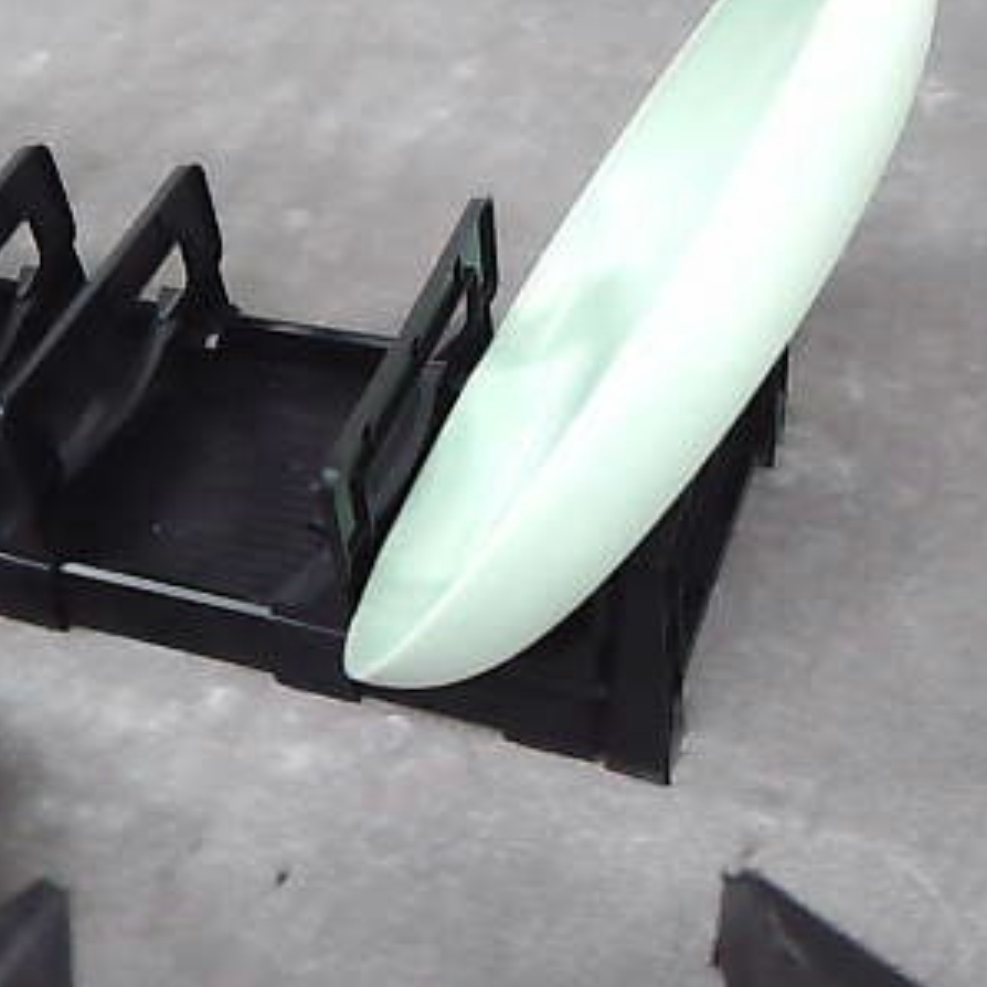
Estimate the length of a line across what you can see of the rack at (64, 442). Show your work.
True size ~ 12.9 cm
Opposite edges: (70, 625), (183, 168)
Size in pixels = sqrt((183 - 70)**2 + (625 - 168)**2) = 471 px
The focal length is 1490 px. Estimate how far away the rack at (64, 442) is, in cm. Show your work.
Depth = focal length * true size / size in pixels = 1490 * 12.9 / 471 = 40.8 cm
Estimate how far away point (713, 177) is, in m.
0.349
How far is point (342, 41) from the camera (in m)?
0.600
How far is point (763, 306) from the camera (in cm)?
24.5
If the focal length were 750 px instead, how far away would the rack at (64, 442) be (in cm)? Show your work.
Depth = focal length * true size / size in pixels = 750 * 12.9 / 471 = 20.5 cm
